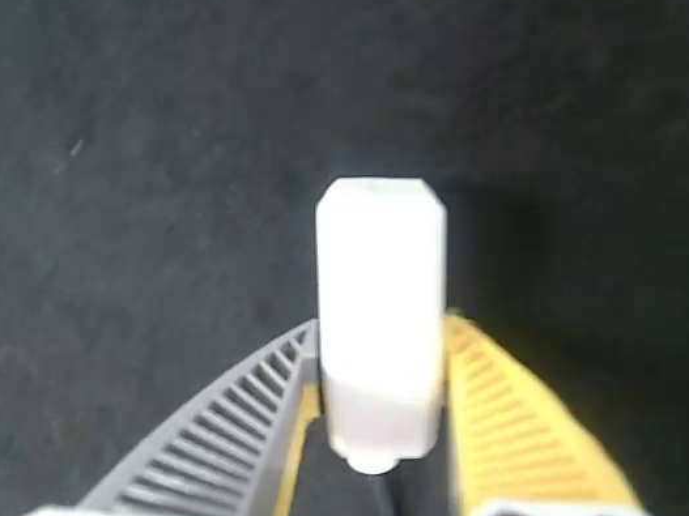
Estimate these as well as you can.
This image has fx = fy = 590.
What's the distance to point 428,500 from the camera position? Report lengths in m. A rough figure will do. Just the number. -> 0.14
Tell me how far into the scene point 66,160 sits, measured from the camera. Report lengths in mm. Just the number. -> 151
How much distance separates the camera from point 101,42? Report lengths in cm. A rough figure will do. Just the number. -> 15
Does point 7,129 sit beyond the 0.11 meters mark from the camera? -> yes
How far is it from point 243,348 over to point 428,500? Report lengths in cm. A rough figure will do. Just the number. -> 5
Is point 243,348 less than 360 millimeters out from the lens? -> yes
